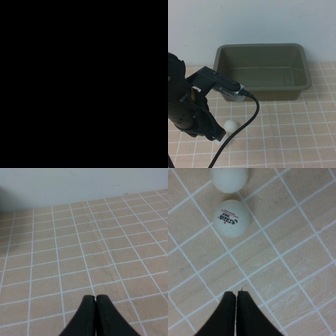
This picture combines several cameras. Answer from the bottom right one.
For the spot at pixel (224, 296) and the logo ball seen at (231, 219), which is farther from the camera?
The logo ball seen at (231, 219)
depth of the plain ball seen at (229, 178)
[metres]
0.202m
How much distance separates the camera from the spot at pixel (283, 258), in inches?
9.9in
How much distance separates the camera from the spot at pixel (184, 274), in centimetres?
25.2cm
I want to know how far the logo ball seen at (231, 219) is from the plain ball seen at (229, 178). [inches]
1.5in
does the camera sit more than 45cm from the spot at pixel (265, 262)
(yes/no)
No
